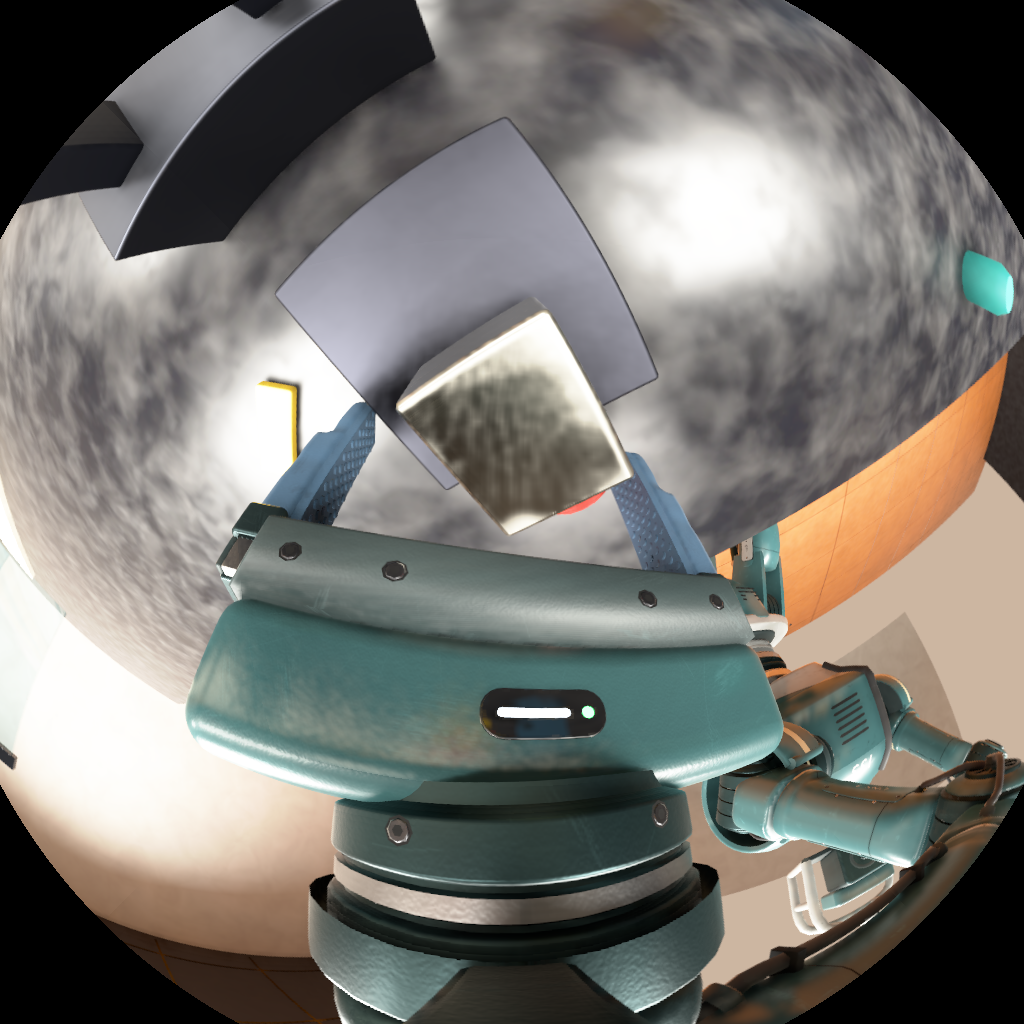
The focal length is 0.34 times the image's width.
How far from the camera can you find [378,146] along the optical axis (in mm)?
79

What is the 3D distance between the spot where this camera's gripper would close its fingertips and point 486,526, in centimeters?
7.8

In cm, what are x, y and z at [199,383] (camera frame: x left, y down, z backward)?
(18.3, -7.5, -13.7)

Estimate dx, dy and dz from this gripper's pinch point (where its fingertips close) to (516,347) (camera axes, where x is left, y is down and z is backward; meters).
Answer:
(-0.006, -0.008, 0.077)

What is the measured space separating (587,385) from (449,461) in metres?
0.041

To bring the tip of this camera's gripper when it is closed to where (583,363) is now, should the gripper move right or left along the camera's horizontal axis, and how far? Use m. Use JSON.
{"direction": "right", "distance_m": 0.030}

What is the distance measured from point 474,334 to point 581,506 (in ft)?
0.227

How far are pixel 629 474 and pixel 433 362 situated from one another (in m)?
0.066

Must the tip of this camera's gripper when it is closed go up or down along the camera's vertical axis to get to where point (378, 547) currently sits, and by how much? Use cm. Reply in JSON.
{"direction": "down", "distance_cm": 3.6}

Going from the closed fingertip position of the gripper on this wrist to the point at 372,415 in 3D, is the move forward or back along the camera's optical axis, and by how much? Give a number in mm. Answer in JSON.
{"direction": "back", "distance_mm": 19}

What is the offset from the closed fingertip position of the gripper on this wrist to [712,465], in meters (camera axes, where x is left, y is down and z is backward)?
(-0.129, 0.001, -0.041)

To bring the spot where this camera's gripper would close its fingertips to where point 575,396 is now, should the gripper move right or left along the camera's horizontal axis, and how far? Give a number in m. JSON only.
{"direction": "right", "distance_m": 0.020}

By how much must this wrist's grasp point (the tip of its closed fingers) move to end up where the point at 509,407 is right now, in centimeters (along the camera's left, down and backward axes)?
(-0.4, 0.4, 6.7)

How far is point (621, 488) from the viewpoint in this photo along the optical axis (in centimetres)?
15.0

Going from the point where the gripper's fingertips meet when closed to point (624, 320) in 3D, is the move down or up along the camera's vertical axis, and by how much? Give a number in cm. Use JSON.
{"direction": "up", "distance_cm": 3.6}

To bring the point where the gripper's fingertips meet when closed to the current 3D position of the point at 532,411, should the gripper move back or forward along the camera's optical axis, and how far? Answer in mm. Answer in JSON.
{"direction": "back", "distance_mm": 66}

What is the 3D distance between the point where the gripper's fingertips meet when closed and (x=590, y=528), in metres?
0.099

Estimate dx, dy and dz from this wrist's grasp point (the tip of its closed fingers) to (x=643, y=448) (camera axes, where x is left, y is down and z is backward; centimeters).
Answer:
(-7.8, -0.6, -3.3)

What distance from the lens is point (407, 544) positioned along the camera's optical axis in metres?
0.064

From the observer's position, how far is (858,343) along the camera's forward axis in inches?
5.00
